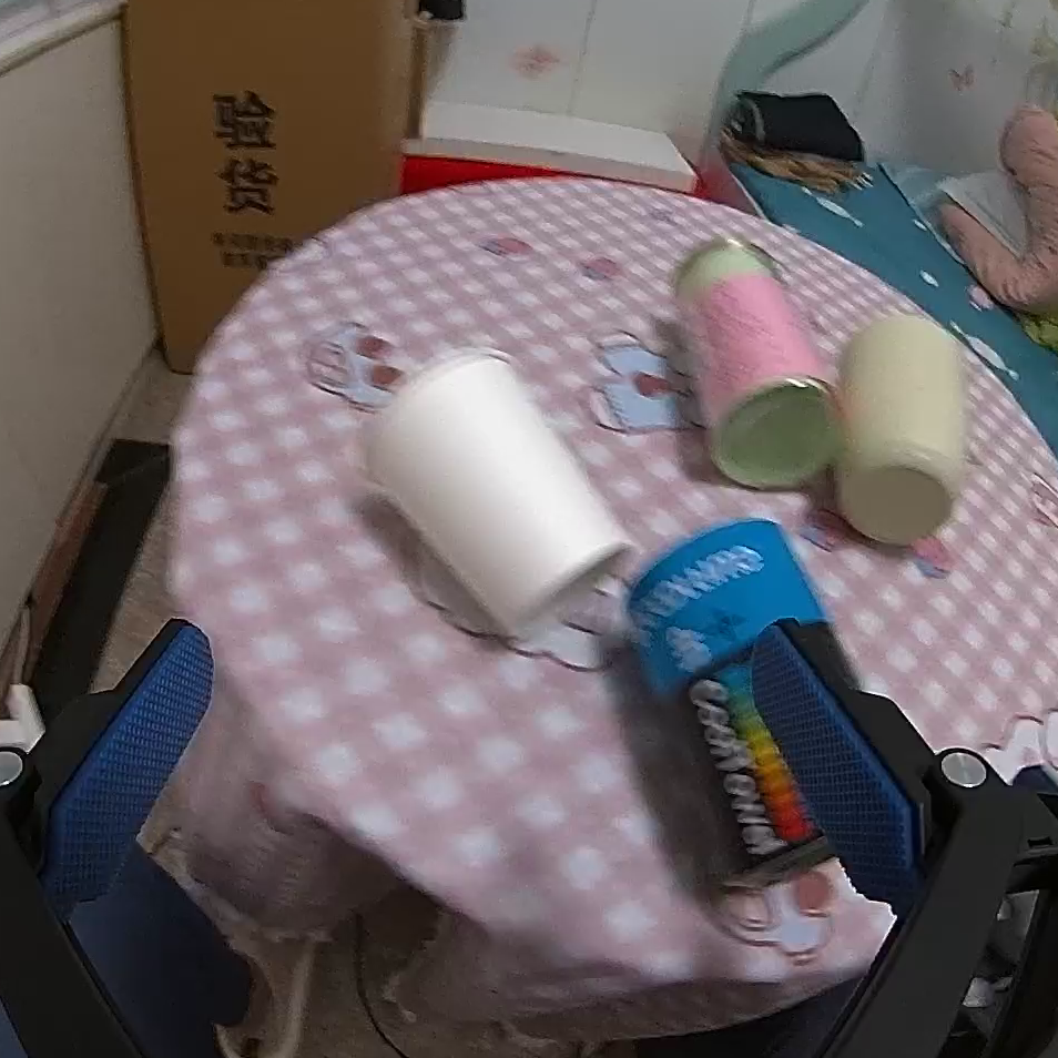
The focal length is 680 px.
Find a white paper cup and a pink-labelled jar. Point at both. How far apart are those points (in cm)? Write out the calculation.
White paper cup: at (465, 456), depth ≈ 22.8 cm
Pink-labelled jar: at (766, 402), depth ≈ 27.8 cm
Offset across the image ≈ 13.1 cm
Depth offset = 27.8 - 22.8 = 5.0 cm
Straight-line distance = √(offset across the image² + depth offset²) = √(13.1² + 5.0²) = 14.0 cm
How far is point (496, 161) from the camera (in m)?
1.40
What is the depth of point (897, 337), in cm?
30.1
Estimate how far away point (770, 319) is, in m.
0.30
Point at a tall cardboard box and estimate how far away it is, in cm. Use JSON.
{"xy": [267, 65], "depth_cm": 89.9}
